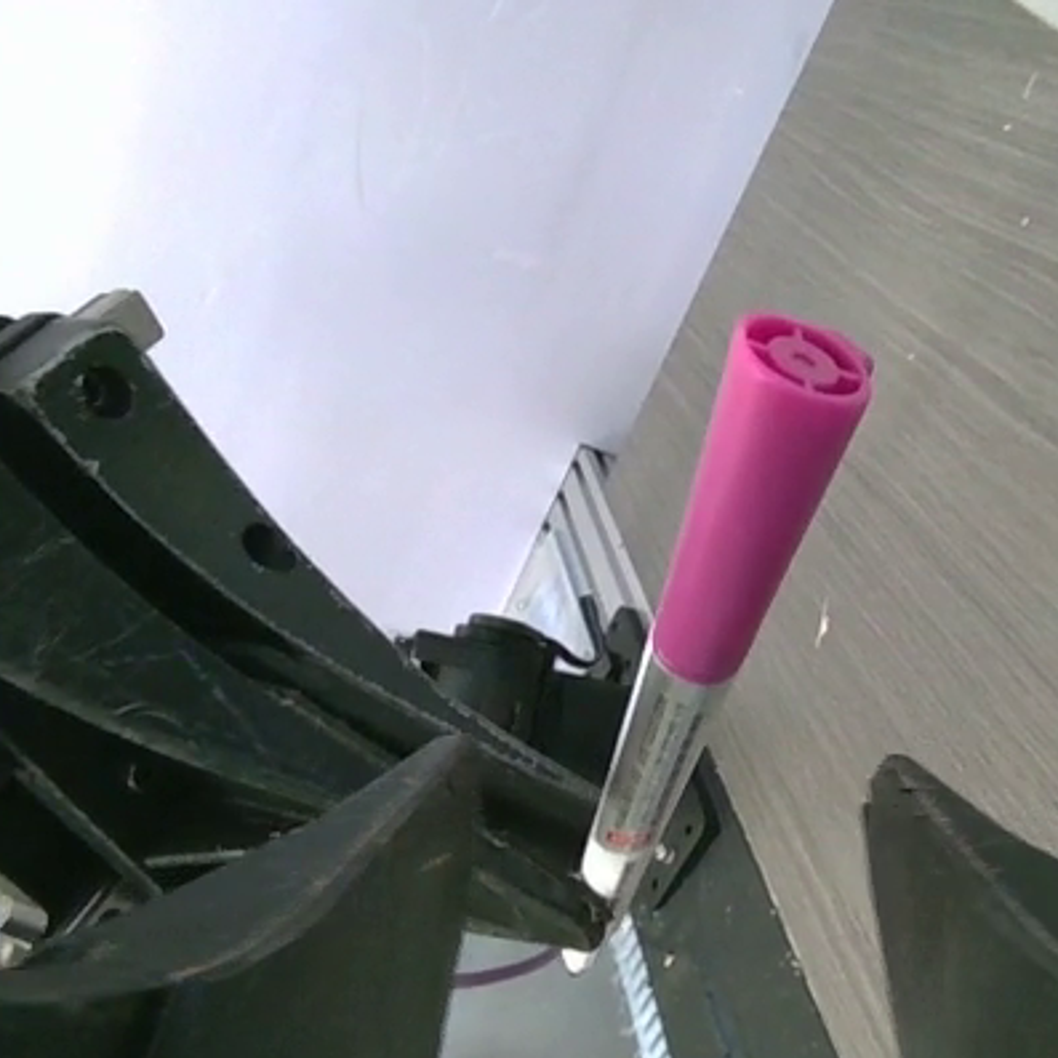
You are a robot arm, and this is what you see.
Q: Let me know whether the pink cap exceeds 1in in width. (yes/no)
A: No.
